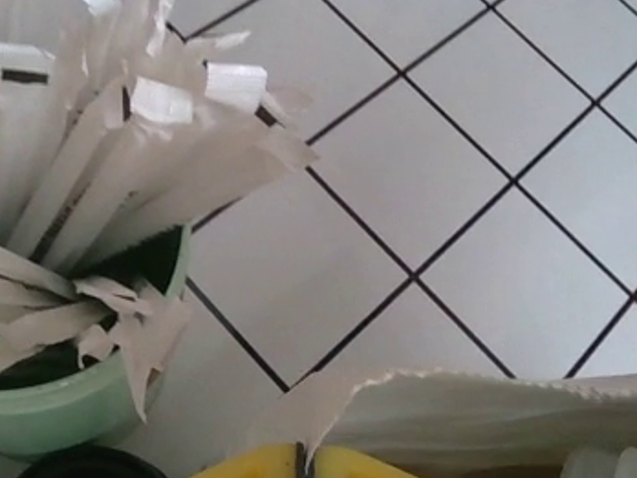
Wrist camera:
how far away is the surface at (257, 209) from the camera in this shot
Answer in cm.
The depth is 40.8 cm.
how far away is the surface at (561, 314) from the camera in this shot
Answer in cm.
The depth is 42.9 cm.
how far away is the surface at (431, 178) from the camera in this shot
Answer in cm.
The depth is 44.6 cm.
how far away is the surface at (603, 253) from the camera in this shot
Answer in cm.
The depth is 45.4 cm.
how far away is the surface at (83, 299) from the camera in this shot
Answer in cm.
The depth is 21.2 cm.
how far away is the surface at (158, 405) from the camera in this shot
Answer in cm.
The depth is 35.4 cm.
